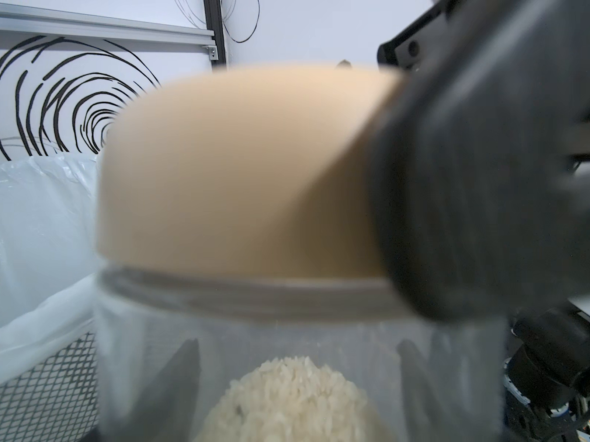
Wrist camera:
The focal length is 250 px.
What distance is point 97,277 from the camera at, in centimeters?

Roughly 8.8cm from the viewpoint.

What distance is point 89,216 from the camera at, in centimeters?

Roughly 27.5cm from the viewpoint.

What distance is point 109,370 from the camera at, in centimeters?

Roughly 6.5cm from the viewpoint.

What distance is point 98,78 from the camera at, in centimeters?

Roughly 47.4cm from the viewpoint.

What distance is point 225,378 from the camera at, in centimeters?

Roughly 7.8cm from the viewpoint.

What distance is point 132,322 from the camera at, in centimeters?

Roughly 7.1cm from the viewpoint.

